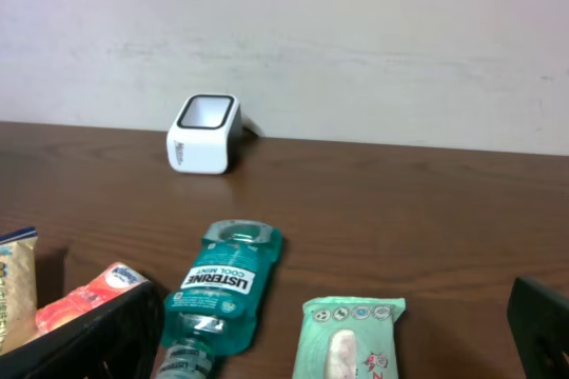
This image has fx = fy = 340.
Horizontally speaking, would a leftward step take the gripper away from the packet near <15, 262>? -> no
In the frame, is the small white barcode scanner to the right or to the left of the snack bag near <346, 345>? -> left
Depth from the camera, the packet as reference: is the small white barcode scanner farther or closer? -> farther
Does forward motion of 50mm put the gripper's fingertips on the near side of the point level with the snack bag near <346, 345>? -> yes
Take the packet as the reference point: in the frame, is the small white barcode scanner up or down from it? -> up
Which vertical direction in the image is the small white barcode scanner from the snack bag near <346, 345>? Answer up or down. -> up
